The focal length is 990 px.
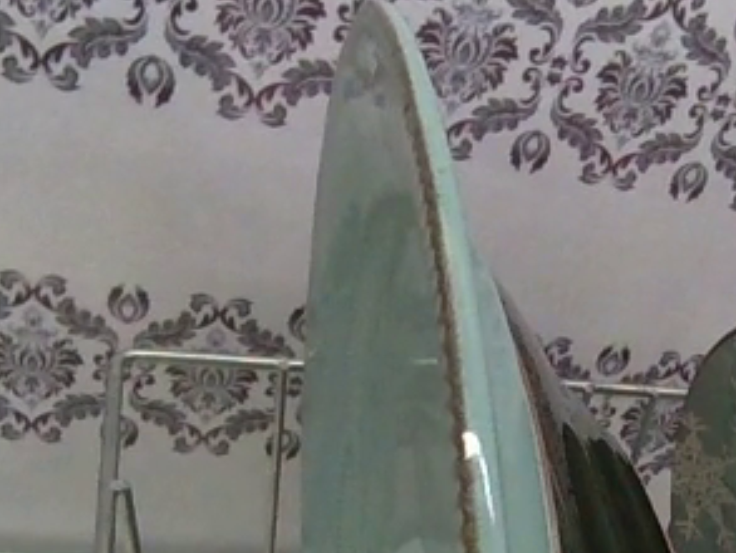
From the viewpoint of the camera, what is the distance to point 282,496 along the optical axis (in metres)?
0.389

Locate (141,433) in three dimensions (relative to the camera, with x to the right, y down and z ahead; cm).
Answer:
(-8.2, 5.8, 36.9)

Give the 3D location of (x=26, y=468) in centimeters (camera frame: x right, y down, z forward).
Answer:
(-12.5, 7.1, 37.0)

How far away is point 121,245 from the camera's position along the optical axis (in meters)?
0.330

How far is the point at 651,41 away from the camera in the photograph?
12.37 inches

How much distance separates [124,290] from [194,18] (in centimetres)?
9.3

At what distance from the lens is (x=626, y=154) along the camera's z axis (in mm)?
333

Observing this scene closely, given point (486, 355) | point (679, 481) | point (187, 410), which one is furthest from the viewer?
point (187, 410)

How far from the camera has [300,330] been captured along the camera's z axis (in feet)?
1.165

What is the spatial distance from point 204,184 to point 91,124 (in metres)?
0.037

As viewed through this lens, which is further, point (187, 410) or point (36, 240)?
point (187, 410)

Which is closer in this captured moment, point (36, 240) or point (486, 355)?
point (486, 355)

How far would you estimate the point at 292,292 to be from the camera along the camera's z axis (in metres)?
0.347

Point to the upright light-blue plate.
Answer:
(390,471)

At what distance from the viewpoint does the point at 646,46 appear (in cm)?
31.5

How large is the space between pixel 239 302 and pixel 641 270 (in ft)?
0.474

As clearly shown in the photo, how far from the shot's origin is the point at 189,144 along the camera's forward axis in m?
0.315

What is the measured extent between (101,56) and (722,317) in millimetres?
237
